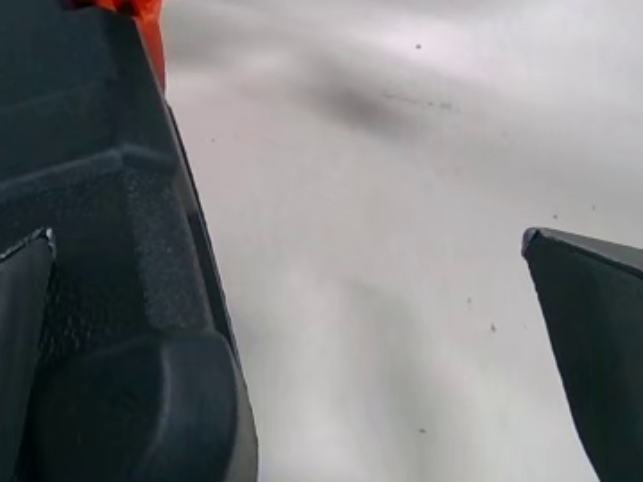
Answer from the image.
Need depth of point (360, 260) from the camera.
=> ~165 mm
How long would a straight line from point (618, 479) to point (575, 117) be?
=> ~124 mm
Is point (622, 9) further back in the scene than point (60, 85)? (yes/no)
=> yes
